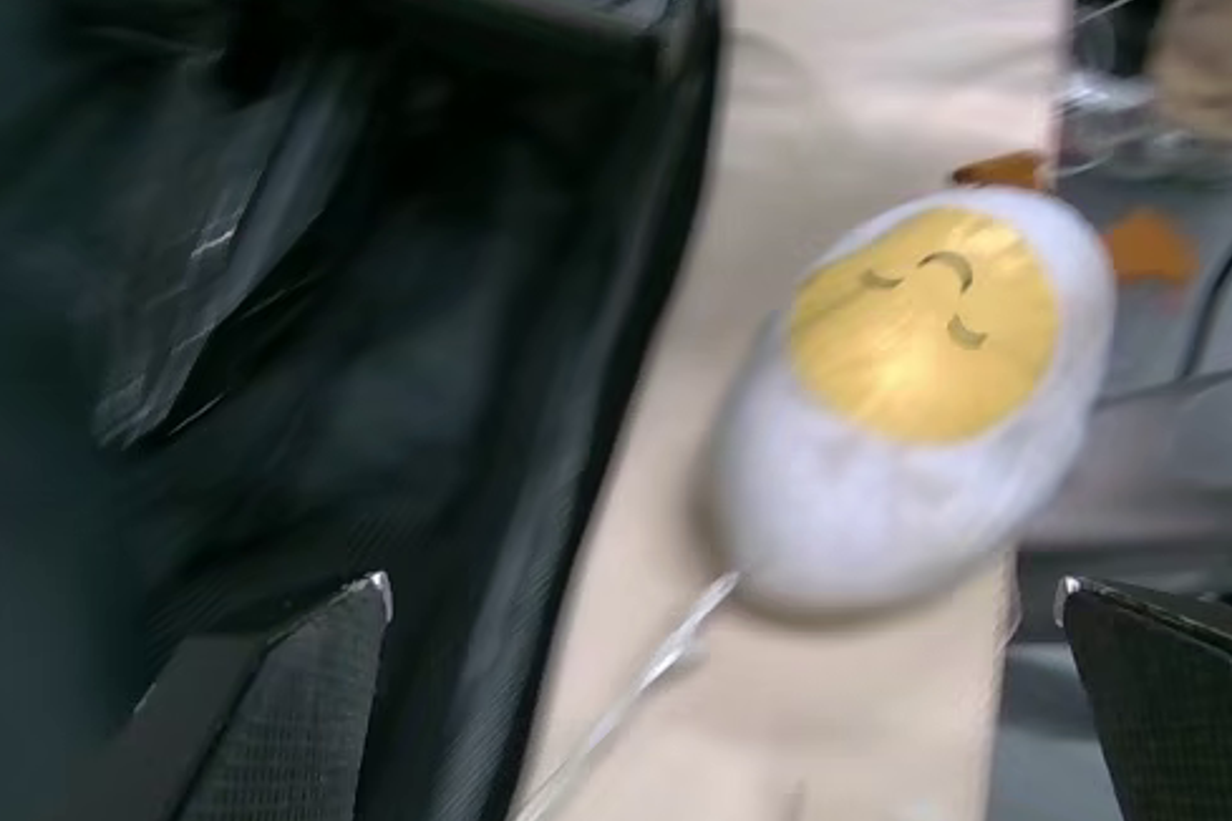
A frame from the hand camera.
How broad is the egg charm at pixel <908, 411>? [cm] Number only.
5.9
